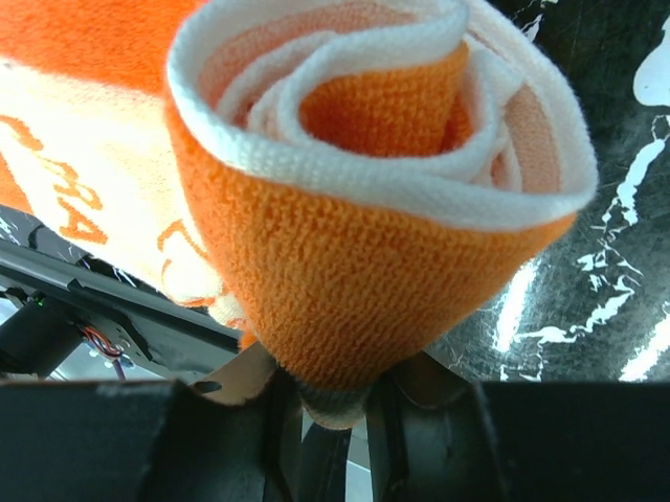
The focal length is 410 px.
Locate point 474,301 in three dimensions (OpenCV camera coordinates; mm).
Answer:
(24, 8, 72)

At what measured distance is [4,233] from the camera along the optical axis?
1.149ft

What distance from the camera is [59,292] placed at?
1.228 ft

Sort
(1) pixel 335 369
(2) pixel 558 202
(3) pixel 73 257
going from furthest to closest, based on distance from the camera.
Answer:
(3) pixel 73 257 > (1) pixel 335 369 > (2) pixel 558 202

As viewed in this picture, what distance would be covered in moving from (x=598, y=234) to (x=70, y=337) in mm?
446

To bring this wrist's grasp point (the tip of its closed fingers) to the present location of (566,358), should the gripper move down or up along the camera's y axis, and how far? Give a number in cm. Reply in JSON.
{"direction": "down", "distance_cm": 2.2}

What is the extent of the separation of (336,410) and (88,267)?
29.9 cm

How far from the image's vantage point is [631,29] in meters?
0.086

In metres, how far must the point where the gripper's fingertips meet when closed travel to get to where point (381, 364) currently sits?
0.065

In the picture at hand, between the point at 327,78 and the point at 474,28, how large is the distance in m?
0.034

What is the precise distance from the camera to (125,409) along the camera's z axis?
33mm

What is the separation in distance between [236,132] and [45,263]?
1.283 feet

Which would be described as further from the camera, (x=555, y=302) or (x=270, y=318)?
(x=555, y=302)

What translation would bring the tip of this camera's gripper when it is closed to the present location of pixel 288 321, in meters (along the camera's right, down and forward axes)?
(-0.008, -0.007, -0.073)

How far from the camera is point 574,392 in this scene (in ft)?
0.110

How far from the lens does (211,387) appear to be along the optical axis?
7.3 cm

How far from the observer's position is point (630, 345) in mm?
145

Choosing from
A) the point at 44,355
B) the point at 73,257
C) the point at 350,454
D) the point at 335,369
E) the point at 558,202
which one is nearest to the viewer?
the point at 558,202

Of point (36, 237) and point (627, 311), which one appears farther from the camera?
point (36, 237)

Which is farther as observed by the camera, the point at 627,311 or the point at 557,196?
the point at 627,311

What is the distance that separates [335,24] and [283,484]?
81 millimetres

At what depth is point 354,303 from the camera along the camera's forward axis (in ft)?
0.228

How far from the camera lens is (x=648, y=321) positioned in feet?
0.441

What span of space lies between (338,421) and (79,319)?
0.379m

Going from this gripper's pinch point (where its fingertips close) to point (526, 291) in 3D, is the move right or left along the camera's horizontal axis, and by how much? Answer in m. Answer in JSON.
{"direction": "right", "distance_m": 0.070}

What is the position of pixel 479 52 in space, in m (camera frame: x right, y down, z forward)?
(0.025, -0.036, 0.072)

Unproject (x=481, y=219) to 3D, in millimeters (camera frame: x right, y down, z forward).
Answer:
(20, -5, 58)
